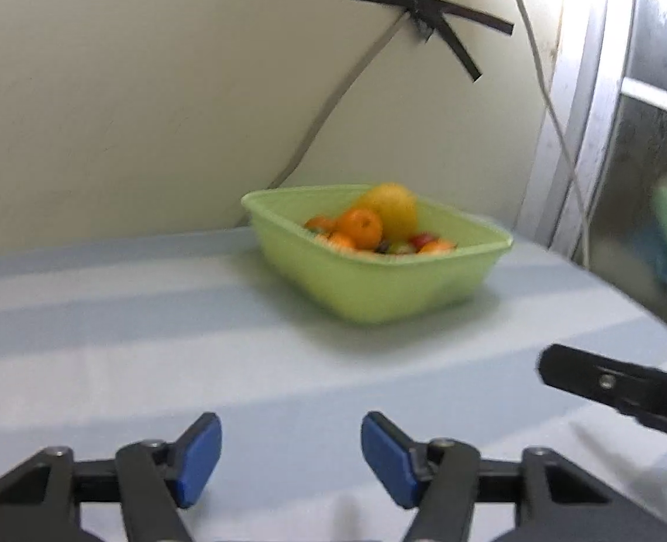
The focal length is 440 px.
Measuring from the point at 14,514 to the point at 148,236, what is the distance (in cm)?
36.3

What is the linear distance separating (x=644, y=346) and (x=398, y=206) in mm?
252

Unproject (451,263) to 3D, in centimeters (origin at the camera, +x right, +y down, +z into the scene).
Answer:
(7.5, -0.6, 26.9)

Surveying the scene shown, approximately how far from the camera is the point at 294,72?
0.383 meters

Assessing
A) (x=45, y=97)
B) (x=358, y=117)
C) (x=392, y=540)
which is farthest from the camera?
(x=358, y=117)

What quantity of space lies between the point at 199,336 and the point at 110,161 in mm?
208

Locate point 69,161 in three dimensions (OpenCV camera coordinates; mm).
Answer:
(-227, -103, 323)

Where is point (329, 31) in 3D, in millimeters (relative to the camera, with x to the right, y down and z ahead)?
(0, -232, 377)

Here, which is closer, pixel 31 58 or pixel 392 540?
pixel 392 540

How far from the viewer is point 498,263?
0.418 meters

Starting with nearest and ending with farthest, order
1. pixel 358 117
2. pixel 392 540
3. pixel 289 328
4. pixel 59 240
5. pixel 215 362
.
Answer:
pixel 392 540 < pixel 215 362 < pixel 289 328 < pixel 59 240 < pixel 358 117

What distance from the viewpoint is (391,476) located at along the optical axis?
4.18 inches

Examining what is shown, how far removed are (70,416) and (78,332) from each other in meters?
0.073

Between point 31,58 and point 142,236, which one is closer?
point 31,58

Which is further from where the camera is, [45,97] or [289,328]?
[45,97]

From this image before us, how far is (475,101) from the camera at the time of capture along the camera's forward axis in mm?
489

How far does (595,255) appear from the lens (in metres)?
0.561

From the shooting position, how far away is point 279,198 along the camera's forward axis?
366 mm

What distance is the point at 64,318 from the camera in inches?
9.37

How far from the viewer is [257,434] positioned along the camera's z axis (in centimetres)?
18.3

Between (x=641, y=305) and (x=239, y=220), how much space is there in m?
0.539

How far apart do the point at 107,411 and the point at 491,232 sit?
30.0cm

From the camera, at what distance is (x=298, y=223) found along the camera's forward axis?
1.248 feet
